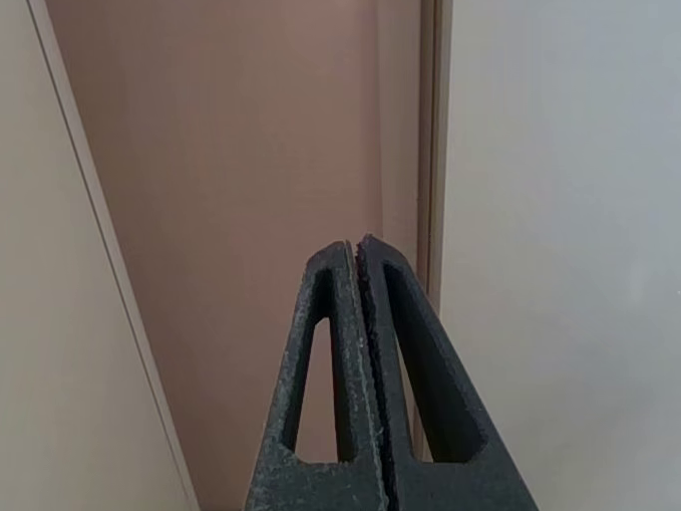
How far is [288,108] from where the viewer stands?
0.583 metres

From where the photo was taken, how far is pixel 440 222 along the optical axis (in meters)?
0.617

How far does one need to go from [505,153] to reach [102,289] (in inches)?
14.20

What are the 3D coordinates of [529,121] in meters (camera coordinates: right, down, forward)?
(0.156, -0.110, 0.560)

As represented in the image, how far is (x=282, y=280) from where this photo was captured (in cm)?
70.2

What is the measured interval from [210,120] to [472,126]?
0.757 feet

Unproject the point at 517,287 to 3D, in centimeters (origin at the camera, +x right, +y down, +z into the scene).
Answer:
(17.3, 3.2, 65.4)

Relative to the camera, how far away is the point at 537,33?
0.522m

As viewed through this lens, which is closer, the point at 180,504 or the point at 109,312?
the point at 109,312

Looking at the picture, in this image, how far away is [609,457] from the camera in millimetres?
800

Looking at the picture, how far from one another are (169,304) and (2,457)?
364 millimetres

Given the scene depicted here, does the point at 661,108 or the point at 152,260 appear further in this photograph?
the point at 152,260

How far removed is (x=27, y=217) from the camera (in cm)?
42.3

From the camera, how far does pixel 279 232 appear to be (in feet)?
2.189

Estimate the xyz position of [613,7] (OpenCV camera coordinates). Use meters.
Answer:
(0.202, -0.183, 0.508)

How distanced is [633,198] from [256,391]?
47.1 cm

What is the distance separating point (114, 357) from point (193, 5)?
11.71 inches

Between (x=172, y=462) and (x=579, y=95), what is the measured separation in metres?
0.512

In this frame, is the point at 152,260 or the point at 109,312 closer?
the point at 109,312

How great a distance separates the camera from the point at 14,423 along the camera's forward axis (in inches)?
15.01

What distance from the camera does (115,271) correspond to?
0.560m
